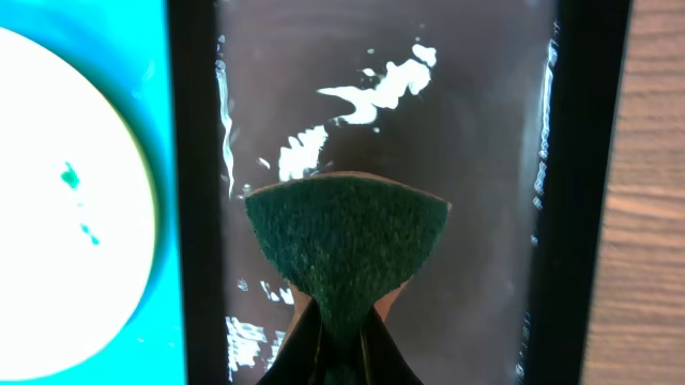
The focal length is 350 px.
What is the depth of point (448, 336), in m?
0.199
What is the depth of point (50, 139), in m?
0.185
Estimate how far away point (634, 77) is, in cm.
17.7
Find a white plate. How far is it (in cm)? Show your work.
Position in the image: (77, 229)
Edge pixels: (77, 72), (77, 363)
Apparent size = 363 - 72 = 291 px
True size ≈ 16.7 cm
Depth = focal length · true size / apparent size = 350 · 16.7 / 291 = 20.1 cm
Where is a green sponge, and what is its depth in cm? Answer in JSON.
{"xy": [348, 226], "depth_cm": 8.5}
